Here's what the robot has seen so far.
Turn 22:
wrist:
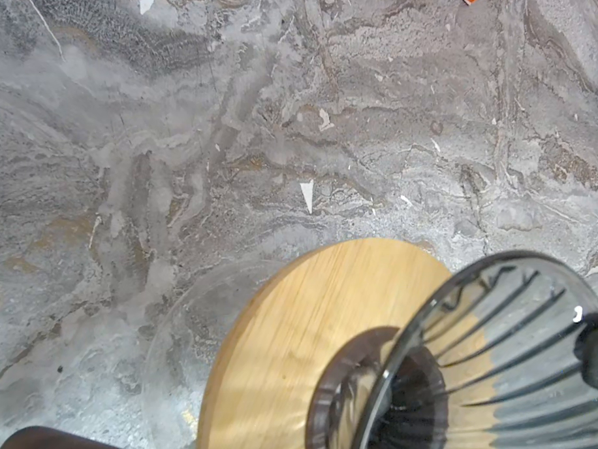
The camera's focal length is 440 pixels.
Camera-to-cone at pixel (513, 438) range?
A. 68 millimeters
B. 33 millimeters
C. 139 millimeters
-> C.
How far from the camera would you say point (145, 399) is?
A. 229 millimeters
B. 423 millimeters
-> A.
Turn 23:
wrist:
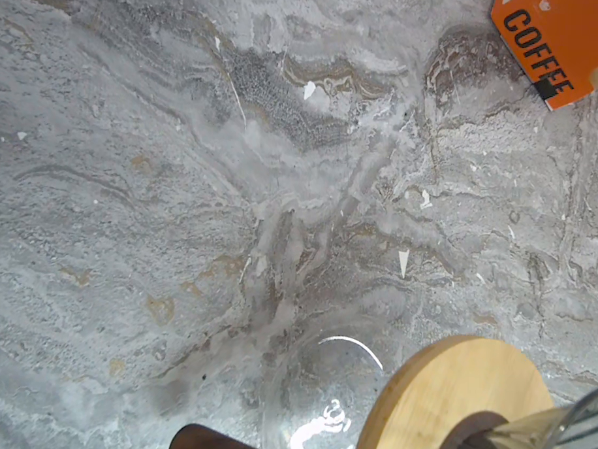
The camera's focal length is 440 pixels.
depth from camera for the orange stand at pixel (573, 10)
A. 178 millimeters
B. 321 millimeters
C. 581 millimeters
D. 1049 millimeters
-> B.
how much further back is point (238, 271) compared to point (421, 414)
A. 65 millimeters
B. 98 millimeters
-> B.
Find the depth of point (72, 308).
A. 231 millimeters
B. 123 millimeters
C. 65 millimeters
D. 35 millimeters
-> A.
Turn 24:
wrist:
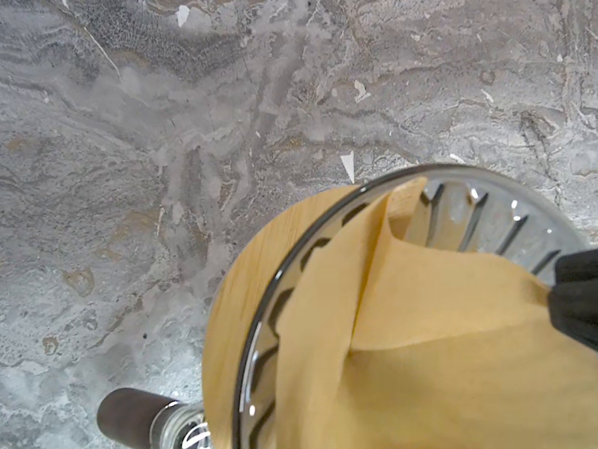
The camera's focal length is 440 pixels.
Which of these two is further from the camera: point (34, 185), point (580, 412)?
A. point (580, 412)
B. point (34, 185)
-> B.
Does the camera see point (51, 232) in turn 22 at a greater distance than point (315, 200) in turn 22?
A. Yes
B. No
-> B.
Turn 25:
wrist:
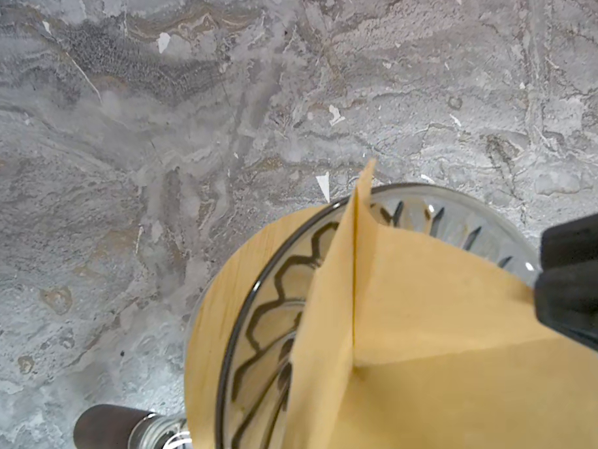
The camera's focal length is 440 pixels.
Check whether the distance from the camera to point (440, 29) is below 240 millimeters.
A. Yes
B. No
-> B.
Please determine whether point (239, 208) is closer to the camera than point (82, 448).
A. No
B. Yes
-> A.
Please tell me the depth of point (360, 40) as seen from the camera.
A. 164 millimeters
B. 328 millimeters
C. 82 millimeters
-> B.
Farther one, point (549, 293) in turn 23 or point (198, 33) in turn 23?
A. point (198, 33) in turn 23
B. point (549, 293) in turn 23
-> B.
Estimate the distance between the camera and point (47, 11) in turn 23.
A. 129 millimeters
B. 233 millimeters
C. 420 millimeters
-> B.
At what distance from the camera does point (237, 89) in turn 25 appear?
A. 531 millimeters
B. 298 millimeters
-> B.
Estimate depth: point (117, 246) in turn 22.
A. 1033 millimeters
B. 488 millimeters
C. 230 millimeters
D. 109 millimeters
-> C.
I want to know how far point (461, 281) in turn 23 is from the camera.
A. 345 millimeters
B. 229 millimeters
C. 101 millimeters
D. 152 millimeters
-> A.
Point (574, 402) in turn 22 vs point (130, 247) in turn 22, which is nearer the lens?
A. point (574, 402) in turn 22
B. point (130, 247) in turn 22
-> A.
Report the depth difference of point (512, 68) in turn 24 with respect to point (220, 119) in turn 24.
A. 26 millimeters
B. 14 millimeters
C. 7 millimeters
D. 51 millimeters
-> D.
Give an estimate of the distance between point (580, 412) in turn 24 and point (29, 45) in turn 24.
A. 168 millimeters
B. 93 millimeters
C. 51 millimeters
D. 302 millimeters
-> D.
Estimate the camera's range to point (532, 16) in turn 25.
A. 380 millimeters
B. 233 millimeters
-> A.
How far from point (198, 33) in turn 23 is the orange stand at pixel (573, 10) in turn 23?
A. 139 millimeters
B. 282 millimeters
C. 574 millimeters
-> B.
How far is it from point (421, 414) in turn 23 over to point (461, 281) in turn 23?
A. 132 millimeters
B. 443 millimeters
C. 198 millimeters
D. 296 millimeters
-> C.
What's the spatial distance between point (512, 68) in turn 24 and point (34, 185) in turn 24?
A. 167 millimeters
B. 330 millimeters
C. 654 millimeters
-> B.
